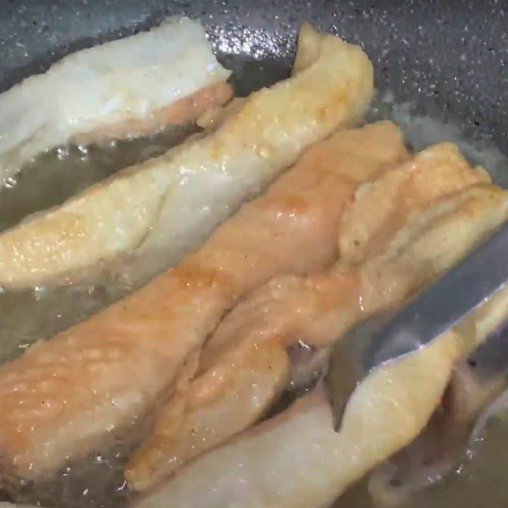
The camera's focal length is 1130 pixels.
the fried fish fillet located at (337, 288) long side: 0.14 metres
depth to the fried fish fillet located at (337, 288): 0.33 metres
